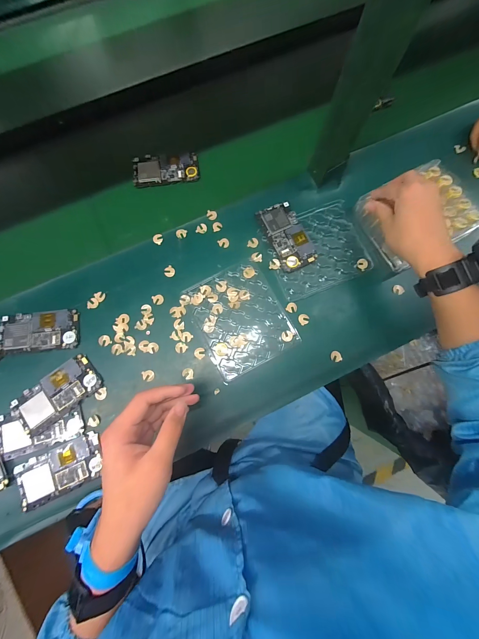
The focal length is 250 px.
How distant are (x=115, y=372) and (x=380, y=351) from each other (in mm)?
442

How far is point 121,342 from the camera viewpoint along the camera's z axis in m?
0.408

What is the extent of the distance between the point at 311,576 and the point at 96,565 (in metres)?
0.204

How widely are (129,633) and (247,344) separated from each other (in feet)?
1.063

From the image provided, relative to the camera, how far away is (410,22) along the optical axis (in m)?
0.250

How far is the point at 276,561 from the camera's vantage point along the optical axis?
230 mm

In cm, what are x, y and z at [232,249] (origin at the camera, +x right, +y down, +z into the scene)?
(-1.3, -12.6, 44.3)

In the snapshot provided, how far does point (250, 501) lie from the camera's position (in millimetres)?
331

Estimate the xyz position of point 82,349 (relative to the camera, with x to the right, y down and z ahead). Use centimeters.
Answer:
(-25.8, 5.0, 40.8)

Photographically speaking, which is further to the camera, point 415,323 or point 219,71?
point 219,71

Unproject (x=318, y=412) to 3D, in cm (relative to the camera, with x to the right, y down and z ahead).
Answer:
(16.7, 19.6, 52.2)

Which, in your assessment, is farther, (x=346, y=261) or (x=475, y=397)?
(x=346, y=261)

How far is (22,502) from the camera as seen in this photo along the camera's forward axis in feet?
1.178

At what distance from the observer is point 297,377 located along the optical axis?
1.297ft

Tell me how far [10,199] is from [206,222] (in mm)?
521

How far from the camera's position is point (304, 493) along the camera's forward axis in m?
0.316

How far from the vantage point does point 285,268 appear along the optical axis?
42.5 cm

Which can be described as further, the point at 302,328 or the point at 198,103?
the point at 198,103

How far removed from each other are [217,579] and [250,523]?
0.213 ft

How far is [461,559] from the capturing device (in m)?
0.183

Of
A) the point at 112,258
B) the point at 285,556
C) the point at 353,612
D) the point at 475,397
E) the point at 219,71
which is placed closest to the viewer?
the point at 353,612

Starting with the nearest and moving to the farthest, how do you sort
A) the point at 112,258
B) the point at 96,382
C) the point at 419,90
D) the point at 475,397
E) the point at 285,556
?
the point at 285,556
the point at 475,397
the point at 96,382
the point at 112,258
the point at 419,90

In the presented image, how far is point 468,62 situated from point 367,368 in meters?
0.837
